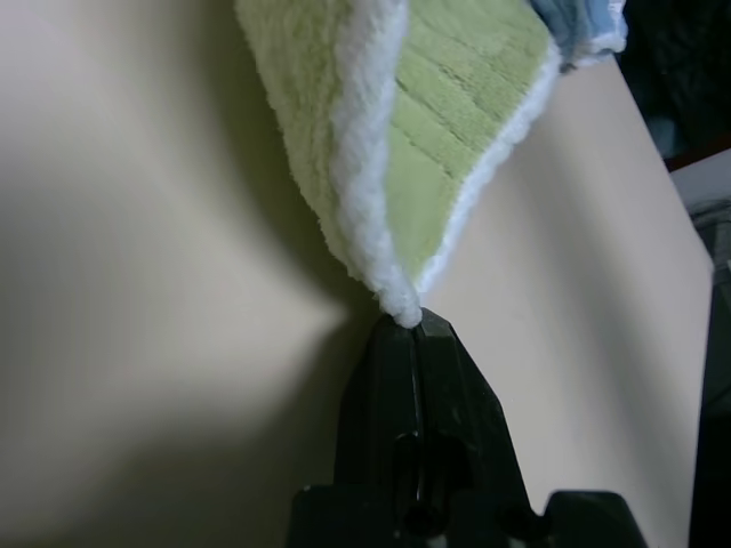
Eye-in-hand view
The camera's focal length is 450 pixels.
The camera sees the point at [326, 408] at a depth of 12cm.
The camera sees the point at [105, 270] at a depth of 9cm.
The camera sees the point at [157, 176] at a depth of 10cm.
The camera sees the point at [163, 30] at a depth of 11cm.
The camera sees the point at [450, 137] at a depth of 14cm.
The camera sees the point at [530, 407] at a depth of 18cm.
